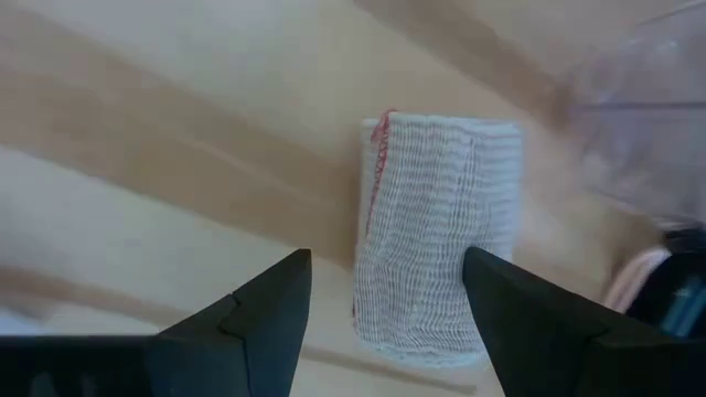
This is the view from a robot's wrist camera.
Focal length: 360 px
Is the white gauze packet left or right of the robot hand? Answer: right
